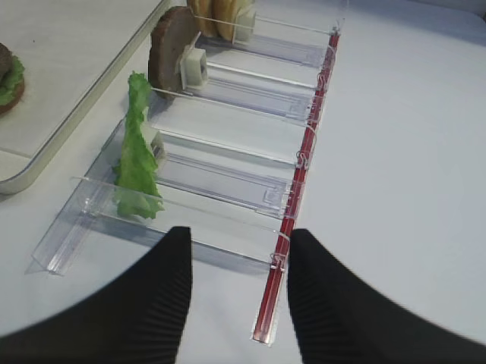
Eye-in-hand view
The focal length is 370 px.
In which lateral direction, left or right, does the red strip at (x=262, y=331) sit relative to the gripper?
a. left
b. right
b.
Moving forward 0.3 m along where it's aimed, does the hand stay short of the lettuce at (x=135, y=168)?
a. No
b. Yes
a.
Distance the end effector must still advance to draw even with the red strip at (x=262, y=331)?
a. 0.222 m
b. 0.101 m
b.
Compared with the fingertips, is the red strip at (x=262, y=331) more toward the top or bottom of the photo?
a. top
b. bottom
b.
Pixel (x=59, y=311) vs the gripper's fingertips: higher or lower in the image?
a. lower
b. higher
a.
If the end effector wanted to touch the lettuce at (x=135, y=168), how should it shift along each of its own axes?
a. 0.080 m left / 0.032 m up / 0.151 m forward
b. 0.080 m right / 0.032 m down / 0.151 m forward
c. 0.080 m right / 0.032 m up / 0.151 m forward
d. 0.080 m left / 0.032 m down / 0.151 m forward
d.
